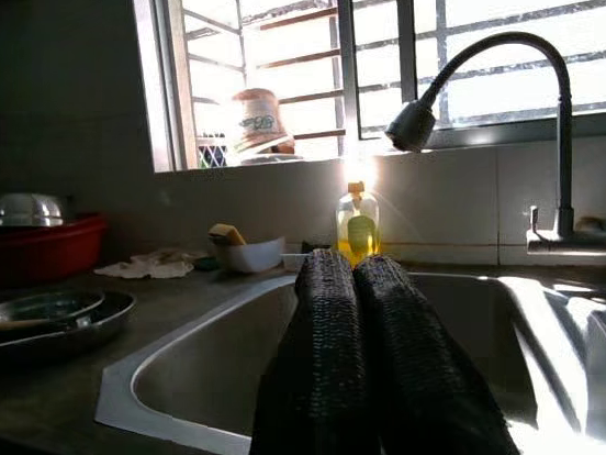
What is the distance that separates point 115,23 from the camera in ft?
3.13

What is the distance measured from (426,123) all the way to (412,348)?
0.46 m

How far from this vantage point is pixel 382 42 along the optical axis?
0.83 m

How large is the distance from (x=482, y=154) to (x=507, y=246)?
14.9 centimetres

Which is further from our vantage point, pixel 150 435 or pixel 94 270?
pixel 94 270

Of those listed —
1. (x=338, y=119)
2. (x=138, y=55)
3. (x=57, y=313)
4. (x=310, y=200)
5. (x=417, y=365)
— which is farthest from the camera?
(x=338, y=119)

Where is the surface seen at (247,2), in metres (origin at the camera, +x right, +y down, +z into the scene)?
(-0.141, -0.572, 1.136)

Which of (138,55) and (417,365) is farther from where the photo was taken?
(138,55)

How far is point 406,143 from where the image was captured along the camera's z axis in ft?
1.65

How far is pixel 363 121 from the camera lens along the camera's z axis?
0.85 m

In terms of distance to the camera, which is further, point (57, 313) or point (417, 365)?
point (57, 313)

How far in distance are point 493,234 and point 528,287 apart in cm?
11.7

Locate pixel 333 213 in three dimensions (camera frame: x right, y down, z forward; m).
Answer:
(0.055, -0.025, 0.810)

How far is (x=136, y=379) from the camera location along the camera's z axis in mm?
419

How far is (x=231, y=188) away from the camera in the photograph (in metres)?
0.90

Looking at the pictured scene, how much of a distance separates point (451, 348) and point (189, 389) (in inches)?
19.29

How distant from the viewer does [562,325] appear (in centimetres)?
54.0

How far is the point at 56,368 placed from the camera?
17.83 inches

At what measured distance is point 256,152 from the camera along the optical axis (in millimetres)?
1099

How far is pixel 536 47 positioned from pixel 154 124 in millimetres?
748

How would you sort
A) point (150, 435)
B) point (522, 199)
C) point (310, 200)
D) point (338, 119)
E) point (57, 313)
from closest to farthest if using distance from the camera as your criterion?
point (150, 435), point (57, 313), point (522, 199), point (310, 200), point (338, 119)

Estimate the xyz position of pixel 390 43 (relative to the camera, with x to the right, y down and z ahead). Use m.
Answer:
(0.161, -0.340, 0.819)

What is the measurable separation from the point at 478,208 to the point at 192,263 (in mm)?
531
